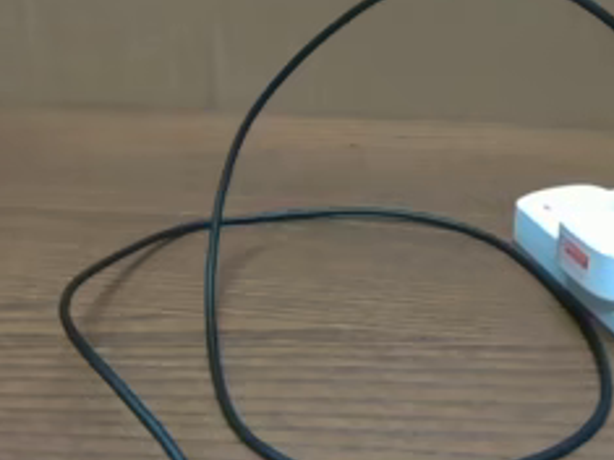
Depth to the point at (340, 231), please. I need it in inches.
Roughly 19.4in.
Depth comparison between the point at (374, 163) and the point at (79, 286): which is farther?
The point at (374, 163) is farther.
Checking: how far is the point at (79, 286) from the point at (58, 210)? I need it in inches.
Around 5.0in.
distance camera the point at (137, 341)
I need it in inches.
About 16.2in.
